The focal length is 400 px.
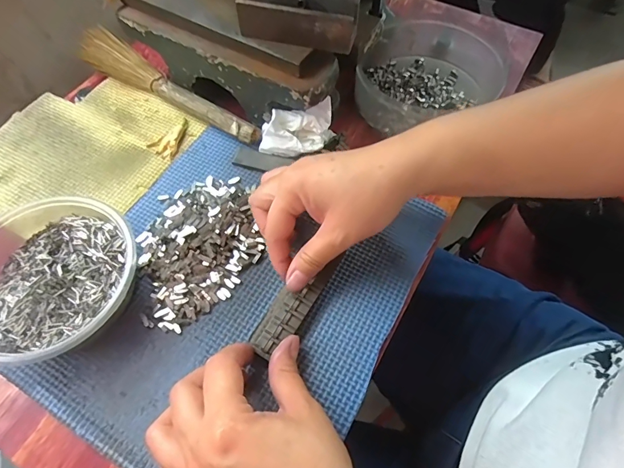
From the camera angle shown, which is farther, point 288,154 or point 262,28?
point 288,154

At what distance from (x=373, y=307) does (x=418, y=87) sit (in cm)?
24.7

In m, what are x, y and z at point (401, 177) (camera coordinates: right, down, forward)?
(0.055, -0.035, 0.242)

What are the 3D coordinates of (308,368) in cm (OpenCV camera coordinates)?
(-0.2, 9.1, 26.7)

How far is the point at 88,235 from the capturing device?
279mm

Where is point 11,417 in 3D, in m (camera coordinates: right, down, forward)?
(-0.201, 0.122, 0.264)

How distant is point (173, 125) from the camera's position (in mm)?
378

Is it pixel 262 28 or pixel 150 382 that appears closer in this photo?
pixel 150 382

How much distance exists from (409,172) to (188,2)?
0.847 feet

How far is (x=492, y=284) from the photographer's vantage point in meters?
0.428

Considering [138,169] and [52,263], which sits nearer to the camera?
[52,263]

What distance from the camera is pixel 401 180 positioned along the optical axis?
0.243 metres

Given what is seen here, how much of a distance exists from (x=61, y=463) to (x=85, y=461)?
1.5 cm

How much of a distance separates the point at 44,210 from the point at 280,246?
0.562 feet

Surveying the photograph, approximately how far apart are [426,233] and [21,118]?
39.9 centimetres

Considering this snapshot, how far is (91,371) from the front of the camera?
10.57 inches

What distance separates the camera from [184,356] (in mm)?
273

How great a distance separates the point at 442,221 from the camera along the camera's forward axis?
32.8 cm

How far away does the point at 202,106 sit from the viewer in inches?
14.56

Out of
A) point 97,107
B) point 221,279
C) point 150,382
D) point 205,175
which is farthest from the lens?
point 97,107

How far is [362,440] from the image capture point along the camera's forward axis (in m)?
0.398

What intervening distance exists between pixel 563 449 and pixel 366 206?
19.9 centimetres

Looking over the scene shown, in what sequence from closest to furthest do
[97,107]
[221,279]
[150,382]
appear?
[150,382] → [221,279] → [97,107]
